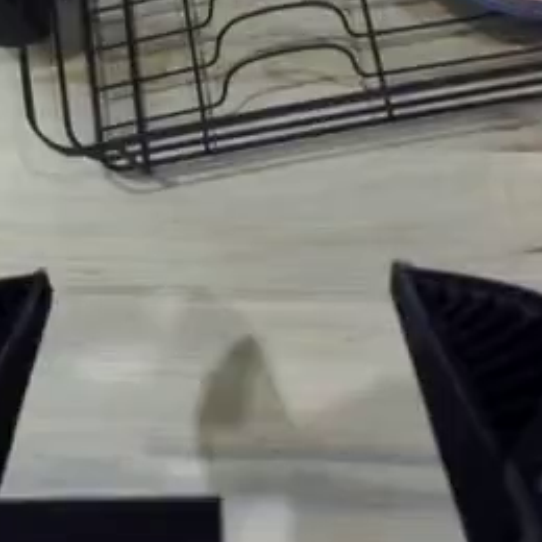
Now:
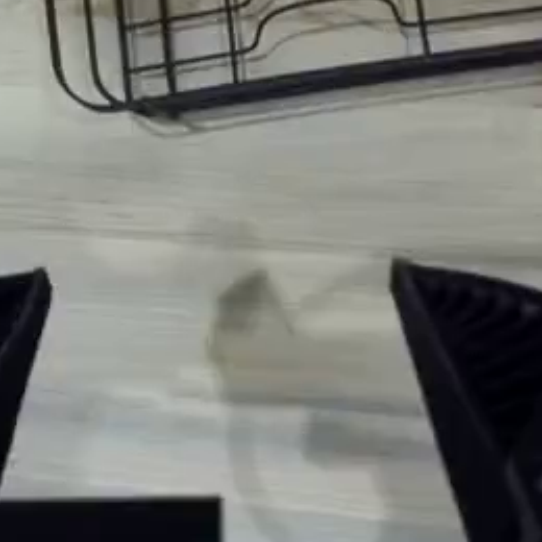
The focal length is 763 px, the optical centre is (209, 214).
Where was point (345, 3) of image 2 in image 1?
[307, 57]
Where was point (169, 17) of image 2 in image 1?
[139, 78]
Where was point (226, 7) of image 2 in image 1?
[193, 66]
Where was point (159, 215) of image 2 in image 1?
[132, 270]
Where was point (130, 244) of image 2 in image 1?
[103, 300]
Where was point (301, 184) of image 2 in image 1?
[272, 233]
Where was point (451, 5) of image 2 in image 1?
[406, 59]
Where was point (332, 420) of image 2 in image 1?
[315, 472]
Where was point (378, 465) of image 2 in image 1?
[365, 519]
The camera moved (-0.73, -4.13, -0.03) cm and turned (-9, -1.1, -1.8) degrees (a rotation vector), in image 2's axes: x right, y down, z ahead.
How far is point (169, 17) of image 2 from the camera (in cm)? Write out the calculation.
Same point in image 1: (139, 78)
Lens distortion: small
With the camera's turn undone = (139, 78) rotated by (9, 1.1, 1.8) degrees = (158, -52)
Parallax in y = -52 - 17 = -69 px
Pixels from centre = -52 - 214 = -266 px
Depth = (focal length * move down - pixels from centre * move ahead) / parallax = (763 * (-4.13) - (-266) * (-0.03)) / (-69) = (-3151.19 - 7.98) / (-69) = -3159.17 / (-69) = 45.8 cm
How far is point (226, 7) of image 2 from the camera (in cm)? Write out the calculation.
Same point in image 1: (193, 66)
Lens distortion: small
With the camera's turn undone = (193, 66) rotated by (9, 1.1, 1.8) degrees = (214, -64)
Parallax in y = -64 - 7 = -71 px
Pixels from centre = -64 - 214 = -278 px
Depth = (focal length * move down - pixels from centre * move ahead) / parallax = (763 * (-4.13) - (-278) * (-0.03)) / (-71) = (-3151.19 - 8.34) / (-71) = -3159.53 / (-71) = 44.5 cm
